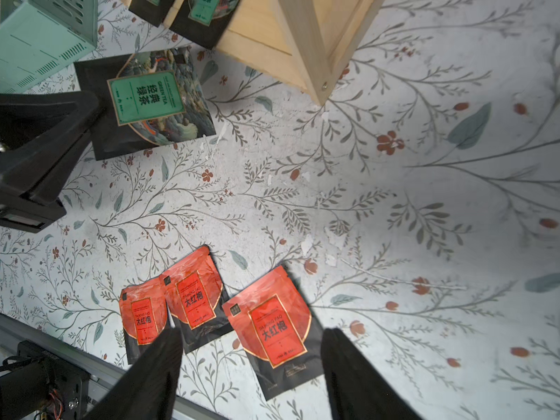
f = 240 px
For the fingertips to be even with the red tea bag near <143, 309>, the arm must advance 144 millimeters.
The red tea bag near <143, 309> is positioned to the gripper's left.
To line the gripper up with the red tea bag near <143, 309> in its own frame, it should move 139 millimeters left and 151 millimeters down.
